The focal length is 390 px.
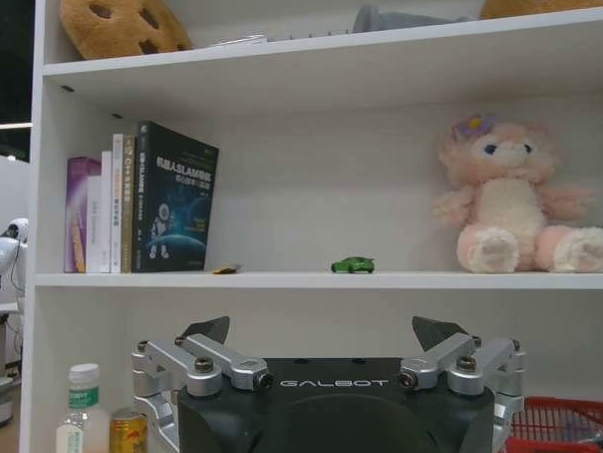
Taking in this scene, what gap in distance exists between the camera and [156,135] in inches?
26.71

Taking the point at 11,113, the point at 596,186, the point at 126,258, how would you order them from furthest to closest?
the point at 11,113, the point at 596,186, the point at 126,258

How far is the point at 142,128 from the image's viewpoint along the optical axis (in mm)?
664

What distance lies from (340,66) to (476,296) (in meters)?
0.479

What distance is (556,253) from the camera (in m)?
0.527

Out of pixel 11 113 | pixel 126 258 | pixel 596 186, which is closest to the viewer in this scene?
pixel 126 258

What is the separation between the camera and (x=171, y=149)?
71.3 cm

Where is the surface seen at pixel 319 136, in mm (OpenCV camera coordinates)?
(36, -182, 798)

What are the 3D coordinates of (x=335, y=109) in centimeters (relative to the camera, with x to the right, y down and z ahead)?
(6.7, -23.3, 78.4)

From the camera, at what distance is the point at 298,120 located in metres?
0.808

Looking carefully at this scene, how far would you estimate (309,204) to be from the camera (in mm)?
793

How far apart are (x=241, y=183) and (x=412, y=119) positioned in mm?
365

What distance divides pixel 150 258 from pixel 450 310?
21.70 inches

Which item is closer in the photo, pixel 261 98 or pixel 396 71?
pixel 396 71

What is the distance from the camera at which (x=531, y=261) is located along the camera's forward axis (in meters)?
0.580

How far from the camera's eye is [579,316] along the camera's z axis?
69.8 centimetres

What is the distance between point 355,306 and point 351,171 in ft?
0.878

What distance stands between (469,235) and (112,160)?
59.0 cm

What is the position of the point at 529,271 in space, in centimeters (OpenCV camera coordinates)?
(34.3, 6.8, 58.5)

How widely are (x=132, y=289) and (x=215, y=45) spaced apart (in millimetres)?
561

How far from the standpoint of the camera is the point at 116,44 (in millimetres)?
655

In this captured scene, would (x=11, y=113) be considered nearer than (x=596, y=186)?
No
